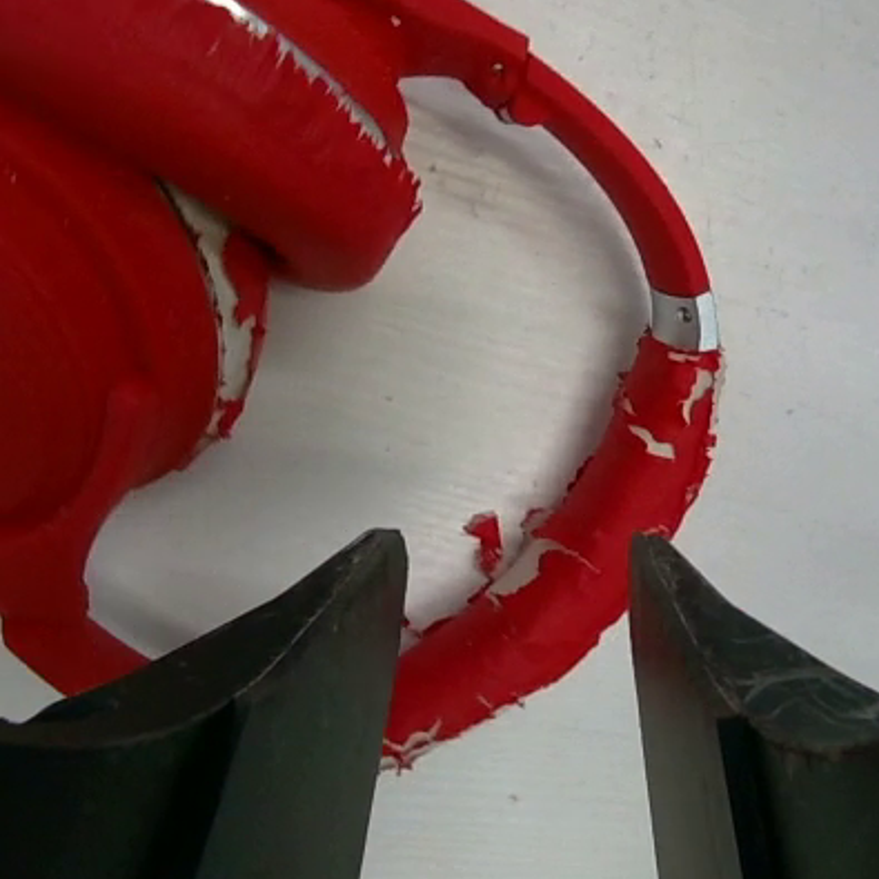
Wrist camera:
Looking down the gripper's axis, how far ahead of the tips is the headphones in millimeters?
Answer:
35 millimetres
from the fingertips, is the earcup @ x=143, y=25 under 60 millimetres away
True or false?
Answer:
false
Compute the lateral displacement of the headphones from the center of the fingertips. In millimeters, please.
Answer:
49 millimetres to the left
